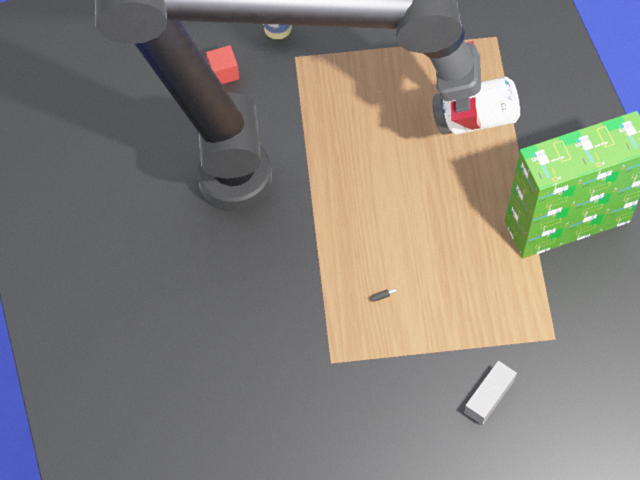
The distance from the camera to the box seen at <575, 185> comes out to 1.84 m.
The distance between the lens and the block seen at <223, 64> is 2.11 m.
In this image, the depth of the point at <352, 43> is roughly 2.16 m.
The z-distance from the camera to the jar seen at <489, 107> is 1.91 m.
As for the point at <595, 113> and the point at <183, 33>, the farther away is the point at <595, 113>.
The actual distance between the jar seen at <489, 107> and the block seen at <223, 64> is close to 0.43 m.
